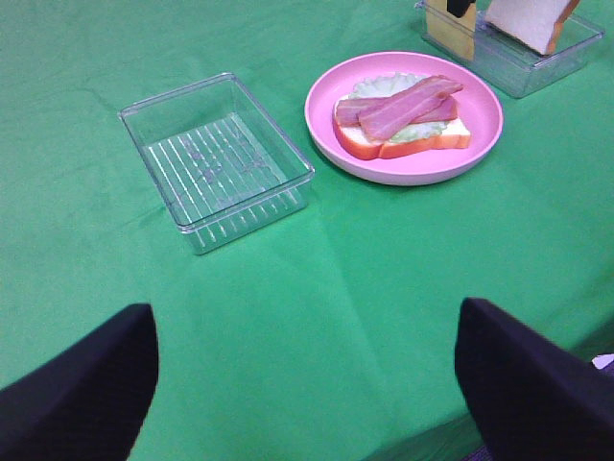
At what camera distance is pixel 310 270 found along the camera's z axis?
421mm

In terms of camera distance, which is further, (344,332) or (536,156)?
(536,156)

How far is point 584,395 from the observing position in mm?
76

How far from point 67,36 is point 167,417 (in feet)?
1.933

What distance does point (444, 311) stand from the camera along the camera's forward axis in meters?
0.391

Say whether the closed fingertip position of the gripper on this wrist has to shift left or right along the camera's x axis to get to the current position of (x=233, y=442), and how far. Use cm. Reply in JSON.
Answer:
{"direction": "left", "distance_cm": 4.9}

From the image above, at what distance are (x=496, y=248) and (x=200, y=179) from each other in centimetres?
29.8

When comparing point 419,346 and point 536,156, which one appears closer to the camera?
point 419,346

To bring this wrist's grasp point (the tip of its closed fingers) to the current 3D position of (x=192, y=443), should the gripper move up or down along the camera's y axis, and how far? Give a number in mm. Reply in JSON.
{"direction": "down", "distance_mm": 131}

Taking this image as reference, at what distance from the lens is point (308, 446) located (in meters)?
0.329

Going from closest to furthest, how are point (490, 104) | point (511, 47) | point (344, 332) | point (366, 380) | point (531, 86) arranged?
point (366, 380), point (344, 332), point (490, 104), point (531, 86), point (511, 47)

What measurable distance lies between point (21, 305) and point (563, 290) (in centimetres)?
45.9

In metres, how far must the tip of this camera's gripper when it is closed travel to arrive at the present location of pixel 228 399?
0.260

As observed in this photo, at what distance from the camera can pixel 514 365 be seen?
9.3 cm

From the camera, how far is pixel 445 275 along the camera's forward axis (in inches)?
16.28

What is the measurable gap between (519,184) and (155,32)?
0.539 metres

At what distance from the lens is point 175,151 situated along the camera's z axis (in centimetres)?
52.8

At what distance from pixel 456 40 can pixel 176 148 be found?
0.375 meters

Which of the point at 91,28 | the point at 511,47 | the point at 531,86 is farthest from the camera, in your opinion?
the point at 91,28

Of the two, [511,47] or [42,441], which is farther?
[511,47]

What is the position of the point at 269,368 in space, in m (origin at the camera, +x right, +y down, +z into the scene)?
(-0.028, 0.122, 0.364)

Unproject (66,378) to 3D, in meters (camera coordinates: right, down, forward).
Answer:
(-0.041, 0.029, 0.082)

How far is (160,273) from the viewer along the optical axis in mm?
424

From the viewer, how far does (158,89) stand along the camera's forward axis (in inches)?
23.81

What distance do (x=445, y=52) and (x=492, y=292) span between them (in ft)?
1.190

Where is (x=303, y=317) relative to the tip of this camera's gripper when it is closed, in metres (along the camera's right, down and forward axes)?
(-0.001, 0.058, 0.271)

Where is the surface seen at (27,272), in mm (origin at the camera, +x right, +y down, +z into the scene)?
(-249, 56, 429)
